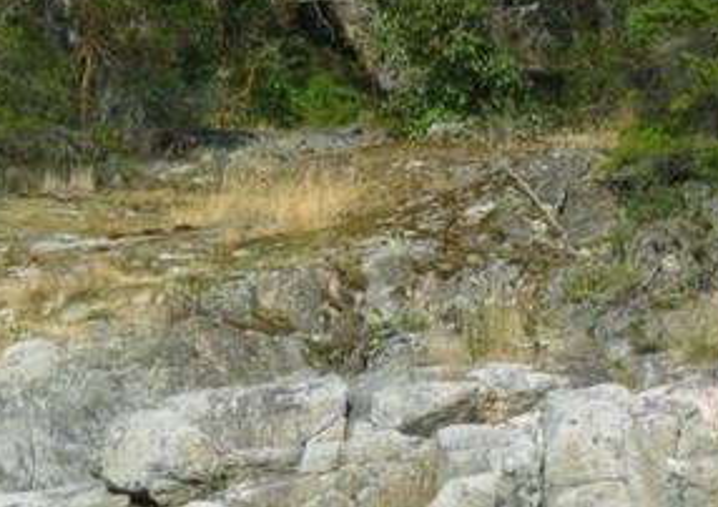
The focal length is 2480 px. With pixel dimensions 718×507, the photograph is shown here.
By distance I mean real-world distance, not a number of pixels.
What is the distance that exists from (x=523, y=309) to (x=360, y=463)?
12.2 ft

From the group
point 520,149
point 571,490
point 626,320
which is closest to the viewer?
point 571,490

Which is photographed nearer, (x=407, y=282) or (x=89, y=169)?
(x=407, y=282)

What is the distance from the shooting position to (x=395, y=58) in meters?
31.3

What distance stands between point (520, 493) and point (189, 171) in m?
11.9

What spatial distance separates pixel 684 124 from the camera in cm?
2469

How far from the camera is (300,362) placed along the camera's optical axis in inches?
864

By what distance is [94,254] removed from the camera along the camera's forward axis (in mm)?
25279

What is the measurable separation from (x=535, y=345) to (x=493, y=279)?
214 centimetres

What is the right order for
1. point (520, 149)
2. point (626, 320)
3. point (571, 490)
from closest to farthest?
1. point (571, 490)
2. point (626, 320)
3. point (520, 149)

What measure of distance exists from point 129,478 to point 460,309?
435cm

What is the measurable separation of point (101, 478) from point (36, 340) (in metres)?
2.55

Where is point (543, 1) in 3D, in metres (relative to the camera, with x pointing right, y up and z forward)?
(2.40, 3.28, 32.46)

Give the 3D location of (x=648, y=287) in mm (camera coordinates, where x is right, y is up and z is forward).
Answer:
(2569, -300, 21956)

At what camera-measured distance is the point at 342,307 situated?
75.5 feet

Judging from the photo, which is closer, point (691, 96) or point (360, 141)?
point (691, 96)

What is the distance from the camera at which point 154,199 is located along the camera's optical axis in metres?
28.0

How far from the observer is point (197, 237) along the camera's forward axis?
25795 mm

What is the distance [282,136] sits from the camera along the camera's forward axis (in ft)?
104

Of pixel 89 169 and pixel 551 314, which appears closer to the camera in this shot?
pixel 551 314

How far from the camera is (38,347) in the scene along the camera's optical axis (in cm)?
2160

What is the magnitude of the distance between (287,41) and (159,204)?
7.02 m

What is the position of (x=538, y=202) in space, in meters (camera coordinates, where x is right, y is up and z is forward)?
(1.85, 0.53, 25.53)
